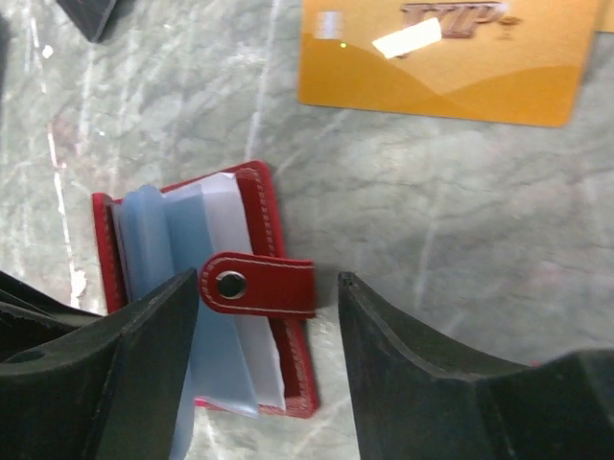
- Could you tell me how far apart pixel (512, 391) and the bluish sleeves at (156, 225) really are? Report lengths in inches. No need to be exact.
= 5
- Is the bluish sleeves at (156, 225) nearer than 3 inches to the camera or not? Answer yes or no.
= No.
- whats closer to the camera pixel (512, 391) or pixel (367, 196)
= pixel (512, 391)
